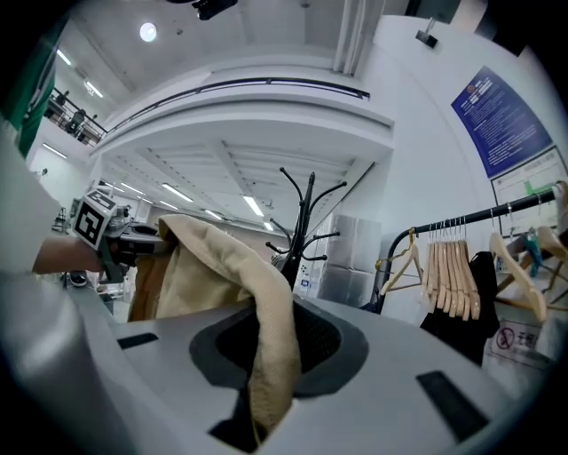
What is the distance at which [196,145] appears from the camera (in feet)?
5.619

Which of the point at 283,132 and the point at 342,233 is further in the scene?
the point at 283,132

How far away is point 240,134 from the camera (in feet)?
3.746

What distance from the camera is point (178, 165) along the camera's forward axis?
7.894 feet

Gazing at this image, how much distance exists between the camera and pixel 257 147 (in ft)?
5.396

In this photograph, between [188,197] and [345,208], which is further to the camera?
[188,197]

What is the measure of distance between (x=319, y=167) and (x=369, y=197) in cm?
87.8

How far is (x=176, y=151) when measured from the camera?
1896mm

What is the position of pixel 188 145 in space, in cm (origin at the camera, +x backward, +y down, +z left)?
(-171.7, -139.8, 157.4)

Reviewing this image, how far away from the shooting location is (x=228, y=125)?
1.038 m

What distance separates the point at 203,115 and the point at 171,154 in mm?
1719

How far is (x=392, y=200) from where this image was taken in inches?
32.45

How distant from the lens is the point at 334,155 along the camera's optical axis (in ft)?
4.850

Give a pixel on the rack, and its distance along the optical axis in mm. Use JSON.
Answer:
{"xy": [305, 213], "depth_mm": 576}

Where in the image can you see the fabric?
[265,347]

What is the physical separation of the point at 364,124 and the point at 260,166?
161.4 centimetres

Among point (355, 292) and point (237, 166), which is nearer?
point (355, 292)

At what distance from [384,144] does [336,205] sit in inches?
59.20

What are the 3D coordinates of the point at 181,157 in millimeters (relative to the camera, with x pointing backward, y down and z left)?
(-2095, -1441, 2042)
